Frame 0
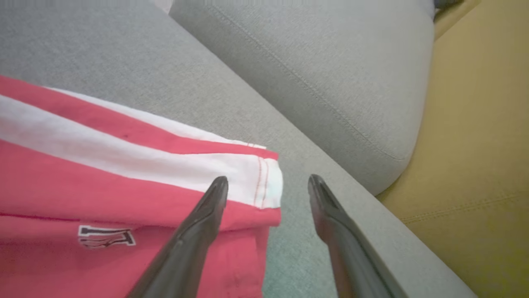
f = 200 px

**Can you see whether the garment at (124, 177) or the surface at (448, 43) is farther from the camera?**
surface at (448, 43)

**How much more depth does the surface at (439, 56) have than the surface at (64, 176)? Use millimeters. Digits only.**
603

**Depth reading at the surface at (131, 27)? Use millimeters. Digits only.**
202

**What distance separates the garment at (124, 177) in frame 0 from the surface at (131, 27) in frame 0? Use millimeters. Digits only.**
182

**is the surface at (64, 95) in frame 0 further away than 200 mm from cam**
no

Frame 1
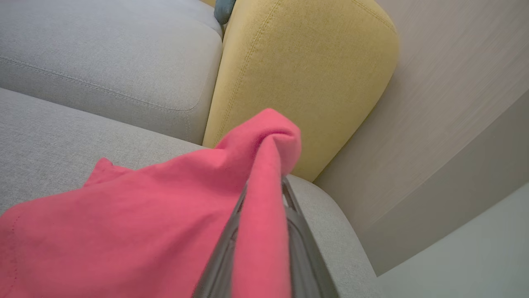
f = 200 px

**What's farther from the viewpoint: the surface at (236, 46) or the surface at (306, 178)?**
surface at (306, 178)

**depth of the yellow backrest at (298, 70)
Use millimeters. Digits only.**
352

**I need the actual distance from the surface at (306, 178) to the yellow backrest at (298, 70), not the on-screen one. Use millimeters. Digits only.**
273

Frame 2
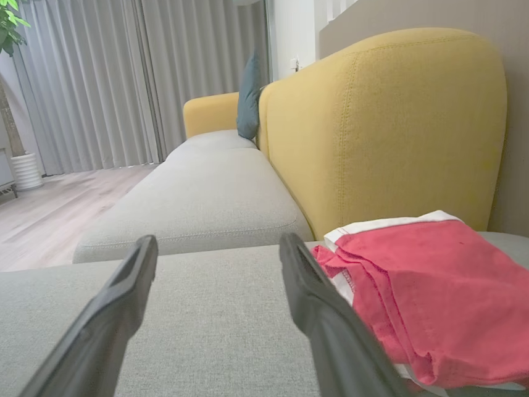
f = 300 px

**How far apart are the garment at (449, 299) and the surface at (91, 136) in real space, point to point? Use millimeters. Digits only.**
4139

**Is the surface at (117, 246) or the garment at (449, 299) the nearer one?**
garment at (449, 299)

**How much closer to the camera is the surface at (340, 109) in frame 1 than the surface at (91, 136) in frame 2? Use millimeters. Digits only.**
3163

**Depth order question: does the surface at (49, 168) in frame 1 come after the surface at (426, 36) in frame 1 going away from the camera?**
no

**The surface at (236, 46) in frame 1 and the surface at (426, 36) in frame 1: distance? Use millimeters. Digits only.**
370

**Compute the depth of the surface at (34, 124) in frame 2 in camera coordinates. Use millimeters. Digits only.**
3426

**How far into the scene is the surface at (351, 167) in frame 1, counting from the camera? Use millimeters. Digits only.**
465

